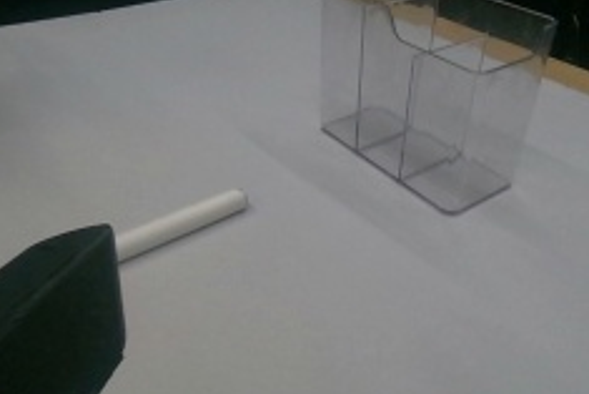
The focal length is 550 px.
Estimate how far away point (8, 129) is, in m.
0.365
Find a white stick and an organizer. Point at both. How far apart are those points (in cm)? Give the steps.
White stick: pixel (219, 207), depth: about 29.0 cm
Organizer: pixel (459, 101), depth: about 26.7 cm
Difference in the image plane: about 13.2 cm
Depth difference = 29.0 - 26.7 = 2.3 cm
Distance = sqrt(difference in the image plane^2 + depth difference^2) = sqrt(13.2^2 + 2.3^2) = 13.4 cm
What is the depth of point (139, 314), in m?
0.240
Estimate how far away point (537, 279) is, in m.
0.265
